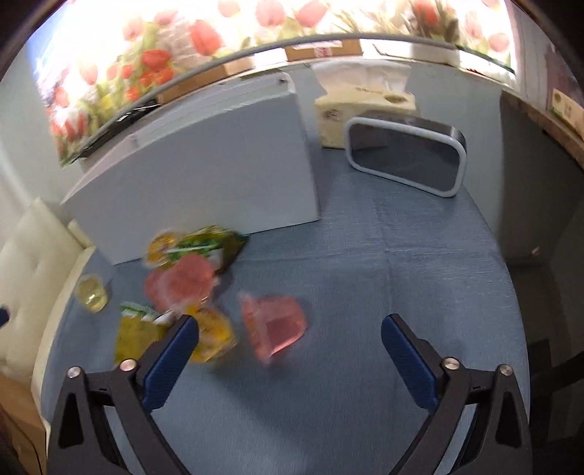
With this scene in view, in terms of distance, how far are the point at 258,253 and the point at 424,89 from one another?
0.47 metres

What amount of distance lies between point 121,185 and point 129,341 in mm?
138

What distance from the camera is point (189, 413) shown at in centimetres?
11.8

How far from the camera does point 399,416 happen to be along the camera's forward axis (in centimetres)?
9.4

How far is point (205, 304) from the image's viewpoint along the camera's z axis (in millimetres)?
161

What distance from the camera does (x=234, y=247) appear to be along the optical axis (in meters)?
0.20

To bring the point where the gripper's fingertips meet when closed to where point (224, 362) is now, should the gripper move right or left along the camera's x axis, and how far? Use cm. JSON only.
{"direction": "left", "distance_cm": 4.6}

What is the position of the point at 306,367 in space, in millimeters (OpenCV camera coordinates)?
(12, 73, 129)

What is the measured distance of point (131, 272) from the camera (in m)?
0.23

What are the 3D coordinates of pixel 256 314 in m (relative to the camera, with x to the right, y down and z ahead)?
(-0.019, 0.038, 0.134)

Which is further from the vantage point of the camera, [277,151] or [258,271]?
[258,271]

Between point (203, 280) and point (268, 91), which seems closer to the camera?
point (203, 280)

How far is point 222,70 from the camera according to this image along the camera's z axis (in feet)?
1.31

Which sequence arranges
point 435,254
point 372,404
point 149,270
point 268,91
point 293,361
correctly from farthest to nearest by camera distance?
point 268,91 > point 149,270 > point 435,254 > point 293,361 > point 372,404

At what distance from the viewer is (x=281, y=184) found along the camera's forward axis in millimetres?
175

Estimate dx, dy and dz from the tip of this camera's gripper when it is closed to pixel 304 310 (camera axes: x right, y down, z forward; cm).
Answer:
(1.0, 0.5, 2.6)

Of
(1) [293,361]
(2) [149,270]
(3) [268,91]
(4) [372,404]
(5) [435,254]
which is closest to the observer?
(4) [372,404]

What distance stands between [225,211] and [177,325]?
0.402 feet

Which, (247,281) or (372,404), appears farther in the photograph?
(247,281)

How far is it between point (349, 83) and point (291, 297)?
277mm

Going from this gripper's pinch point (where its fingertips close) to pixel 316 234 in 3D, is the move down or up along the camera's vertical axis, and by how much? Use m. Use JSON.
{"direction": "up", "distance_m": 0.053}

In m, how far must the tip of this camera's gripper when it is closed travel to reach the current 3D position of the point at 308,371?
0.04

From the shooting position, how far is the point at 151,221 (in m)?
0.19

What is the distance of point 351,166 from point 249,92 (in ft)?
0.62

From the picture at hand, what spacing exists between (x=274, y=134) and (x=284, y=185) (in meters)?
0.04

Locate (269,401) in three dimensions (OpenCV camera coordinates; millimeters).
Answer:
(-11, 94, 118)

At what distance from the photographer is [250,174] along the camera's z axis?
16.7 centimetres
